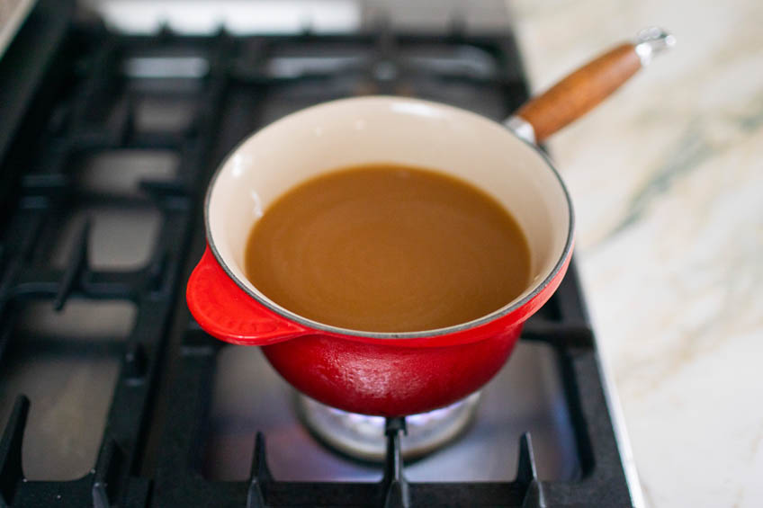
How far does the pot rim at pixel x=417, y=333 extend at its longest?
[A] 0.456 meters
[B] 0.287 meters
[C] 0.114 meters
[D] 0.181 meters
D
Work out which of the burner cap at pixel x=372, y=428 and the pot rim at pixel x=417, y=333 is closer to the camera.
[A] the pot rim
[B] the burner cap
A
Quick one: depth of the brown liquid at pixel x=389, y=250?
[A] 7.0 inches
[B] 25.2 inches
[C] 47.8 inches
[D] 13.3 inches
B
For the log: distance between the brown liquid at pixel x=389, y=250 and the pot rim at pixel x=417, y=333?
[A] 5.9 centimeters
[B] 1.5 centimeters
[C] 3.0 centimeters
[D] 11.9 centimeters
D
